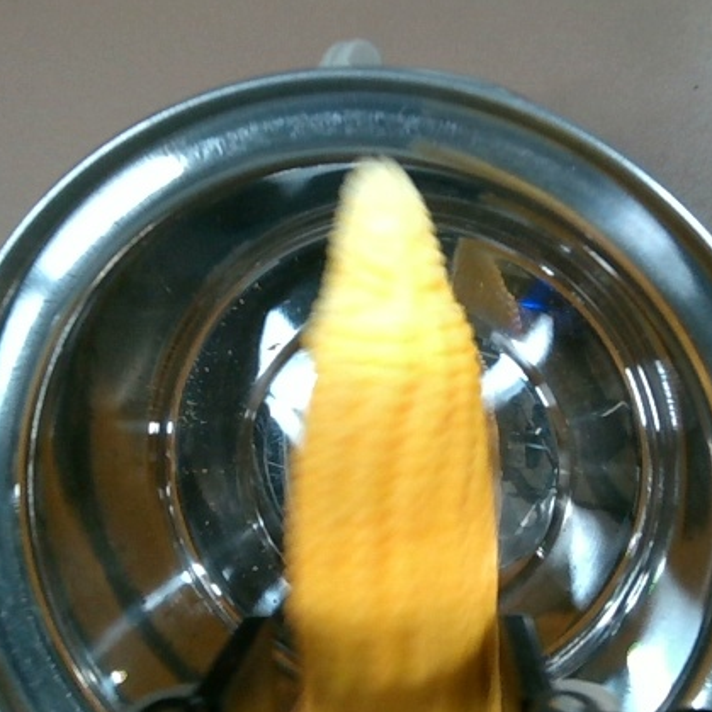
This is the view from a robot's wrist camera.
Query: Is the corn at 391,469 less than 7 cm from the gripper's fingertips? Reply YES or NO.
Result: YES
